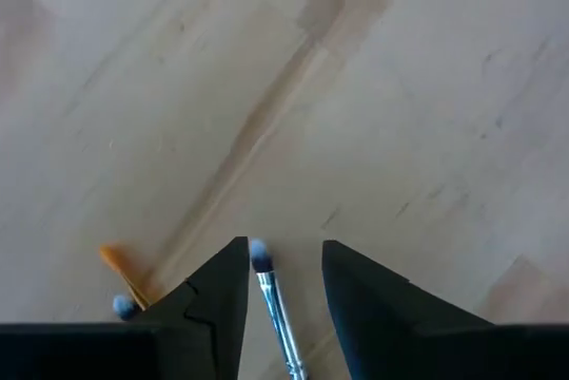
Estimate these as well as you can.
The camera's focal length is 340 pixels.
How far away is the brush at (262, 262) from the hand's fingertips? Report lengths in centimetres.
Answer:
1.3 cm from the fingertips.
